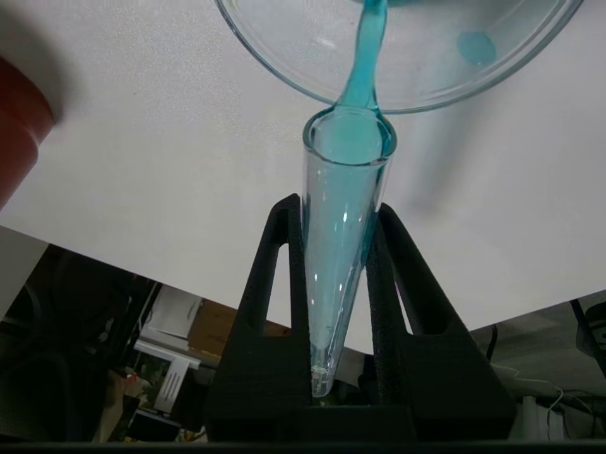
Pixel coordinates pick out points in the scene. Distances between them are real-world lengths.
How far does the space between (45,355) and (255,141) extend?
4.009 feet

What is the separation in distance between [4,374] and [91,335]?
29.9 cm

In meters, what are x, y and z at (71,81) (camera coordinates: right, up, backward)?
(-0.125, 0.079, -0.216)

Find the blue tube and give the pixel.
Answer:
(343, 208)

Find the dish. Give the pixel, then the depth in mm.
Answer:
[290,70], 125 mm

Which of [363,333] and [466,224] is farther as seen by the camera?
[363,333]

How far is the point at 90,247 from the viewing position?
44.0cm

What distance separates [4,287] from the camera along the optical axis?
74.9 cm

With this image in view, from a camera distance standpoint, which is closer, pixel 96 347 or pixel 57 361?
pixel 57 361

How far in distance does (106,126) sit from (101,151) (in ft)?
0.10

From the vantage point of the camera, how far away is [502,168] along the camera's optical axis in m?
0.19

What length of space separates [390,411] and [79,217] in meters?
0.38

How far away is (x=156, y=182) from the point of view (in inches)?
11.15

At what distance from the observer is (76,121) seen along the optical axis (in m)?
0.25

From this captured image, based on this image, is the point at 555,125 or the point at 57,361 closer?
the point at 555,125

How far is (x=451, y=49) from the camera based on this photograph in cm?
14.8

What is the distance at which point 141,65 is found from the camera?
0.19 meters

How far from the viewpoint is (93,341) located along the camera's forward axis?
1310 millimetres

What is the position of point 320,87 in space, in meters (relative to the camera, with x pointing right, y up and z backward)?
(0.005, 0.044, -0.127)
